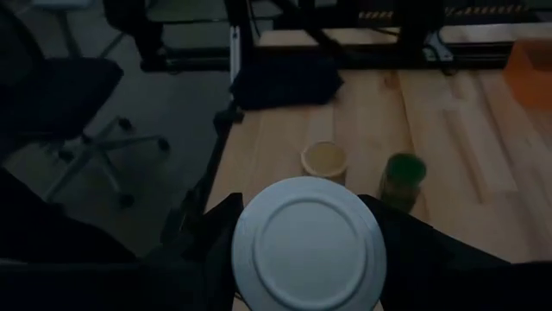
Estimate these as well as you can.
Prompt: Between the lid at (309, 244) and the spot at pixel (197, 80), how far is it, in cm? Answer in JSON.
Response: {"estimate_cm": 226.1}

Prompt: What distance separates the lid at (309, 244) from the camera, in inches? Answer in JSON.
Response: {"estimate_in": 3.1}

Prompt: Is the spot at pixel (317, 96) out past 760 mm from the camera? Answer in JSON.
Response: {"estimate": false}

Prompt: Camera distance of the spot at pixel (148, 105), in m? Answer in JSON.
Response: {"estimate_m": 2.026}

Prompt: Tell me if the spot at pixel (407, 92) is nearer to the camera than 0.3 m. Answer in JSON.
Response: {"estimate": false}

